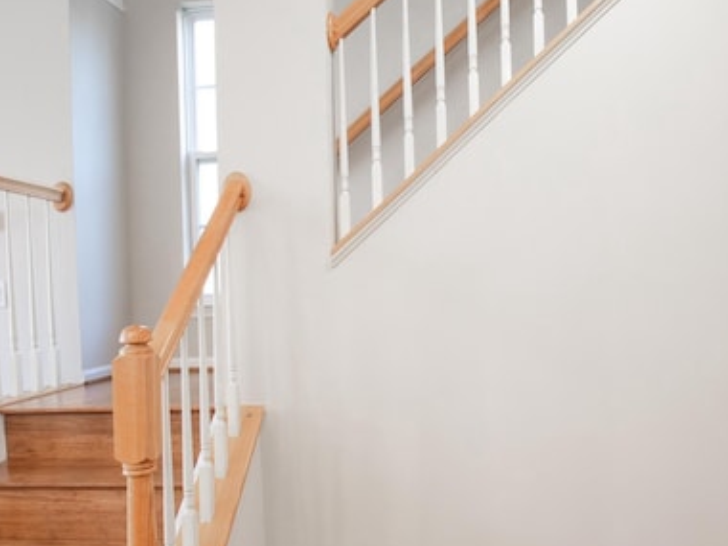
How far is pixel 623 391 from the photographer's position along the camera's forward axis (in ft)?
6.82

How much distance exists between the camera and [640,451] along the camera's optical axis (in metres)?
2.06

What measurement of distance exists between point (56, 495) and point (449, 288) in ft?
4.89

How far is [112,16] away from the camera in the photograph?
3.73m

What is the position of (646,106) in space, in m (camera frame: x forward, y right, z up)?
(2.12, 1.00, 0.59)

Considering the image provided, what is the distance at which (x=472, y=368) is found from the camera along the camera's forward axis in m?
2.15

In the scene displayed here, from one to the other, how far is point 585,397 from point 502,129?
986 millimetres

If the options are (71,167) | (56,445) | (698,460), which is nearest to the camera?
(698,460)

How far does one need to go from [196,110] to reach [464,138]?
7.02ft

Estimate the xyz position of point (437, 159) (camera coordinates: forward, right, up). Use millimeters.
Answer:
(2195, 266, 392)

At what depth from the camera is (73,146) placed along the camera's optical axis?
340cm

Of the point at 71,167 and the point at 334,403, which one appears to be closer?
the point at 334,403

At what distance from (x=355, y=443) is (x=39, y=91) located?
8.25 feet

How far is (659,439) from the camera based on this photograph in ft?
6.73

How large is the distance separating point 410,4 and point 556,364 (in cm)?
213

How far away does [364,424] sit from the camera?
2.19 metres

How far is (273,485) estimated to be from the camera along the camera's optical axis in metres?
2.22

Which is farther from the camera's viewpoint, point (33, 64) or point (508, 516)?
point (33, 64)

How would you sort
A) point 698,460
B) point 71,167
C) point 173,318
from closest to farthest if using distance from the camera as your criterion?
point 173,318 → point 698,460 → point 71,167

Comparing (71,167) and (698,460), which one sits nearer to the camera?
(698,460)

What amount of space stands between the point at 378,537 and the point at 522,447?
1.96 ft

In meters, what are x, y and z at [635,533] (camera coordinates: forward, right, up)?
(2.04, 0.95, -0.92)

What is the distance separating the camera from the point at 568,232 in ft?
7.00
